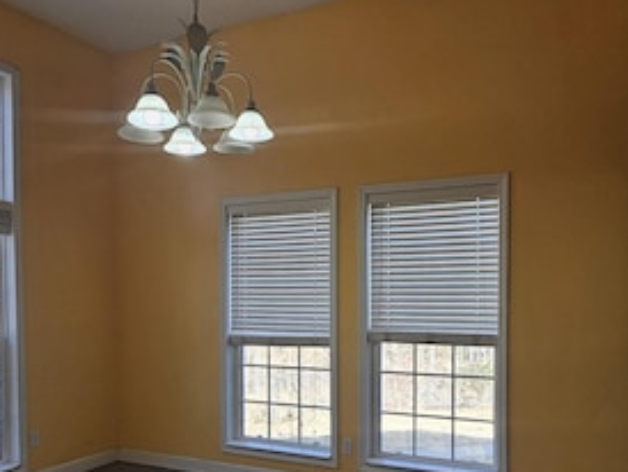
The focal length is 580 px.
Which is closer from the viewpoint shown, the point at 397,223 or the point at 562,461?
the point at 562,461

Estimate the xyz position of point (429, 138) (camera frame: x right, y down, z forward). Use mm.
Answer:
(770, -601, 3852)

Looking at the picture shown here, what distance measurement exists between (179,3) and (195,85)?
2.04 m

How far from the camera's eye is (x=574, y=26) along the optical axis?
348 centimetres

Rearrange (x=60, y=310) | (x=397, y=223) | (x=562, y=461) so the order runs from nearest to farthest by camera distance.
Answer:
1. (x=562, y=461)
2. (x=397, y=223)
3. (x=60, y=310)

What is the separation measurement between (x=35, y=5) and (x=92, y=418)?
3.13 meters

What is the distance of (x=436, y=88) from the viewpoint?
3.87 metres

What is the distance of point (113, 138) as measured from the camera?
518cm

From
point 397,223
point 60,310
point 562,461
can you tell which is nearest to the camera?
point 562,461

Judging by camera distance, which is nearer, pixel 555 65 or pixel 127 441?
pixel 555 65

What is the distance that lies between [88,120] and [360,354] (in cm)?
296

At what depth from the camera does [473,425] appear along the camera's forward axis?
3598 mm

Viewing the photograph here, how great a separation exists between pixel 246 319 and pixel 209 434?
978 mm

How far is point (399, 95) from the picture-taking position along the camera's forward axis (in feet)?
13.1

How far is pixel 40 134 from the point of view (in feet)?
15.2

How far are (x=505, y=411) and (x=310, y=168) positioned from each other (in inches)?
83.8

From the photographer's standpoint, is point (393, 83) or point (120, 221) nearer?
point (393, 83)

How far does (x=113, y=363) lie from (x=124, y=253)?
3.12ft

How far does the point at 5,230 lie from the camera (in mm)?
4338

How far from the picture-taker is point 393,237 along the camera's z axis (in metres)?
3.95

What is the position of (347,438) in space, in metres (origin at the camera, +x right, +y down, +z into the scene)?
(0.25, 1.45, 3.93)

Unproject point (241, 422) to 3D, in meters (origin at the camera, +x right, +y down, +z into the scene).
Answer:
(-0.56, 1.51, 4.50)

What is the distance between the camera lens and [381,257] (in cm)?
398
